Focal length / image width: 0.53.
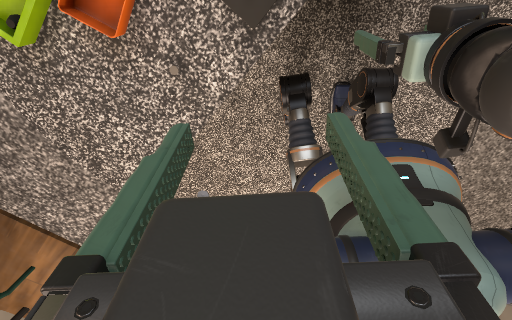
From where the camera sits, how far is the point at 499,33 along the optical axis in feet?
0.616

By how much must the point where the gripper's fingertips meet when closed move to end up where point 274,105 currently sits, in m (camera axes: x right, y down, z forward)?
(0.094, -0.263, 1.258)

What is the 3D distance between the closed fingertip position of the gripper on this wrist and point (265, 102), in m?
1.281

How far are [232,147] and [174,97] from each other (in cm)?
90.3

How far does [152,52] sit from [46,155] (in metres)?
0.434

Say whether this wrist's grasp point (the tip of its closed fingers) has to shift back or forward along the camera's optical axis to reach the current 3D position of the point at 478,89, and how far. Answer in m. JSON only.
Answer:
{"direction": "forward", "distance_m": 0.034}

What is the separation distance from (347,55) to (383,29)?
179 millimetres

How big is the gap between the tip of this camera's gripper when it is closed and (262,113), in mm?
1302

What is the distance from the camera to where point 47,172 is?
30.85 inches

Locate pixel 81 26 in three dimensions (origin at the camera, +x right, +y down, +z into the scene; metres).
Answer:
(-0.367, -0.281, 0.583)

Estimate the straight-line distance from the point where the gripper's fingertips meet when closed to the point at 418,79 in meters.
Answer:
0.185

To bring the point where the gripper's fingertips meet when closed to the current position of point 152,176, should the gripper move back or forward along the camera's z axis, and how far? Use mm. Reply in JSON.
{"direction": "back", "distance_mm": 50}

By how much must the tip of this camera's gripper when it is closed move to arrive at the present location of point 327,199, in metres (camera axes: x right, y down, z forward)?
(0.148, 0.100, 0.411)

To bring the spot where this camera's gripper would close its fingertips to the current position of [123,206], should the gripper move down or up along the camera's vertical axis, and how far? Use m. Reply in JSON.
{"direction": "down", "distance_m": 0.035}

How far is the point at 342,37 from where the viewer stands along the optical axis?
1.251 m

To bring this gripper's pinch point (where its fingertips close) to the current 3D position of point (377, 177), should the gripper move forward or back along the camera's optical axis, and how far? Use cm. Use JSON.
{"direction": "back", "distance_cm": 6.4}

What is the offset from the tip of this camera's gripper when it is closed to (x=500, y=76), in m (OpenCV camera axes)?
(0.148, -0.033, 0.001)

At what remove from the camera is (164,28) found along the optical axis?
22.96 inches

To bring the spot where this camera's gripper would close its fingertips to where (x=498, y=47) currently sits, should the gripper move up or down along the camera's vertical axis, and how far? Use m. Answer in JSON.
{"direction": "up", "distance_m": 0.058}

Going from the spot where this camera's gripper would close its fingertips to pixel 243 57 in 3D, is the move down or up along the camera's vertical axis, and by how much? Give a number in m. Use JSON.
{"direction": "up", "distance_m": 0.209}
